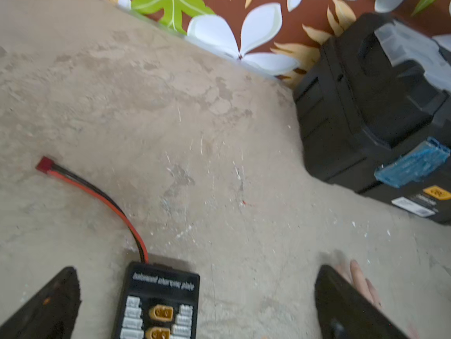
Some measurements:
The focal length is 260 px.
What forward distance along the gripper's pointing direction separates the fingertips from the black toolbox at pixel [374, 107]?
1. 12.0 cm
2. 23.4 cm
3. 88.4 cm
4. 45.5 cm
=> 2
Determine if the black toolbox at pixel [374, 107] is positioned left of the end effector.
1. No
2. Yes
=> 1
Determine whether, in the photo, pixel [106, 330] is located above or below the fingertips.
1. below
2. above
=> 1
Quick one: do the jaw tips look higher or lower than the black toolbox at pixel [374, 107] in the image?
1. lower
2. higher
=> 1
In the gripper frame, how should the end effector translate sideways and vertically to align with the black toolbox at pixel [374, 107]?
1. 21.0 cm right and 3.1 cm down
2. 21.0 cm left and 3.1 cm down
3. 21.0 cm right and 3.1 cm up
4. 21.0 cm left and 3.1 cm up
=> 1
